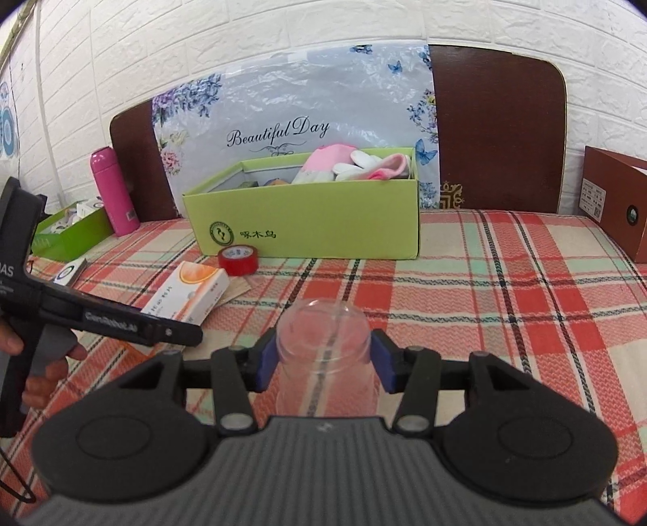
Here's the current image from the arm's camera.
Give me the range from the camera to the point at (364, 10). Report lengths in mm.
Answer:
around 319 millimeters
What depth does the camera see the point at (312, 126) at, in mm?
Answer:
around 411 millimeters
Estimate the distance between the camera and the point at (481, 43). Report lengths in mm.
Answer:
around 303 millimeters
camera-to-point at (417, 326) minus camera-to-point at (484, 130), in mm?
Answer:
around -115 millimeters
